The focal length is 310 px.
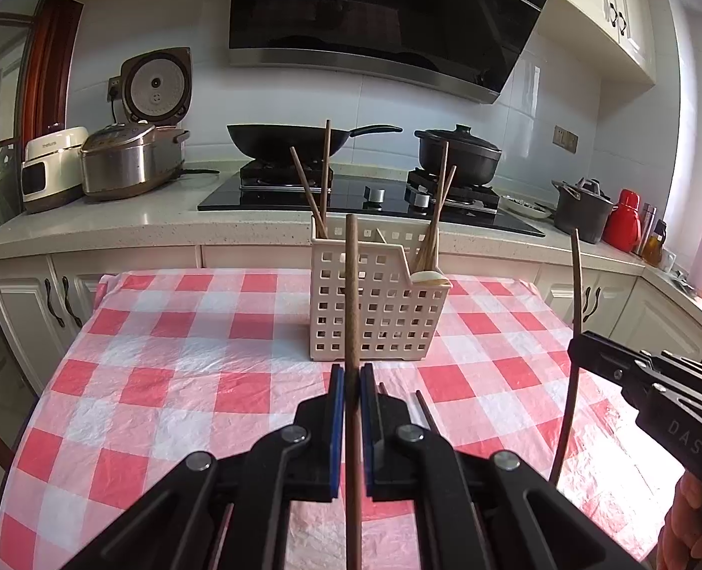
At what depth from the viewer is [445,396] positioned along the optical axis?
0.314m

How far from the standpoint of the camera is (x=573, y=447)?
244 millimetres

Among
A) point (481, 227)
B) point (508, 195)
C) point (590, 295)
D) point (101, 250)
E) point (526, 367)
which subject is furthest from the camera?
point (508, 195)

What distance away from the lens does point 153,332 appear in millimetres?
343

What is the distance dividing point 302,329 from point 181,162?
2.303ft

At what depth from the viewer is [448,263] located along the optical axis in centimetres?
58.3

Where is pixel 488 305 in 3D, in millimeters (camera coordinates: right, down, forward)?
(242, 34, 509)

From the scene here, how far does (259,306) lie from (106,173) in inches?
21.75

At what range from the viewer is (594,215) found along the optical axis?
0.721 m

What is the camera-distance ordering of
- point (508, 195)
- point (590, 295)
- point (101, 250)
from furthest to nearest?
point (508, 195) → point (590, 295) → point (101, 250)

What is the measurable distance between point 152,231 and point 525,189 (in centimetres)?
137.5

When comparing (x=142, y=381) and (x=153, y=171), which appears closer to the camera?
(x=142, y=381)

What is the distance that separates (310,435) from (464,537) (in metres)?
0.047

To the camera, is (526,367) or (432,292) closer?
(432,292)

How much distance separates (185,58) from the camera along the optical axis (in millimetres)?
629

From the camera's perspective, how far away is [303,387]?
0.306 metres

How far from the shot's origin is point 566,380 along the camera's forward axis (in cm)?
34.4

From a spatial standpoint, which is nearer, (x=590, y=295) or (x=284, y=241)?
(x=284, y=241)

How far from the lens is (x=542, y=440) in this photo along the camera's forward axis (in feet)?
0.842

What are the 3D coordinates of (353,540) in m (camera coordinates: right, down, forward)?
(0.001, 0.097, 0.088)

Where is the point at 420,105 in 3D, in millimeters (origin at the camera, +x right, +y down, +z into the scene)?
(245, -642, 951)

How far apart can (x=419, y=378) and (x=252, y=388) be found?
0.602 ft

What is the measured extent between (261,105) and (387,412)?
105.0 cm
